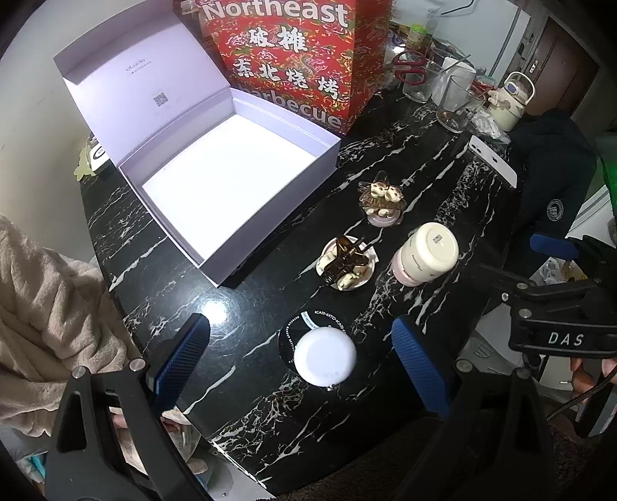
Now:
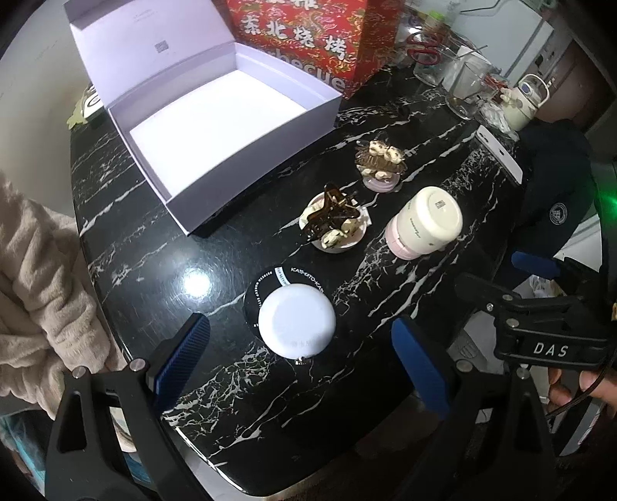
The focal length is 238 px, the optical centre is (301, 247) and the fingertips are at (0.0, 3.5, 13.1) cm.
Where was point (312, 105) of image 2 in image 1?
[315, 151]
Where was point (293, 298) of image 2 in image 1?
[322, 339]
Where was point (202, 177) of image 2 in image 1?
[228, 240]
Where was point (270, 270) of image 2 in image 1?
[297, 314]
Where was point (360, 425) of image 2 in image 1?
[384, 432]
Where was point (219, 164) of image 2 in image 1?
[241, 226]
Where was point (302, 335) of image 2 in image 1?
[330, 368]
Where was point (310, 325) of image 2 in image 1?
[337, 360]
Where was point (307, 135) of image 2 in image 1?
[313, 183]
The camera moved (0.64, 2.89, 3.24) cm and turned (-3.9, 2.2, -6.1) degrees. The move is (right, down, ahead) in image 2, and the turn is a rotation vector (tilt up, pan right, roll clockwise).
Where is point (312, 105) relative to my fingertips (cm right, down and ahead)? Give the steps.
Same point in image 1: (315, 151)
Lens distortion: too large to triangulate
Estimated depth ~ 27.2 cm
Right of the camera ~ 1.4 cm
Down from the camera ~ -18.6 cm
From the fingertips = (right, down, depth) - fingertips = (1.4, -18.6, 27.2) - (0.0, 3.5, 13.1) = (1.4, -22.1, 14.1) cm
Between the fingers? no
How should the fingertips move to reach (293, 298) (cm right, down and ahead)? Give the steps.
Same point in image 1: (322, 339)
Lens distortion: too large to triangulate
Estimated depth ~ 14.5 cm
Right of the camera = (x - centre x) * depth / focal length = (293 - 301) * 14.5 / 238 = -0.5 cm
Down from the camera = (y - centre y) * depth / focal length = (298 - 247) * 14.5 / 238 = 3.1 cm
From the fingertips = (right, down, depth) - fingertips = (-0.5, 3.1, 14.5) - (0.0, 3.5, 13.1) = (-0.5, -0.4, 1.4) cm
Between the fingers? maybe
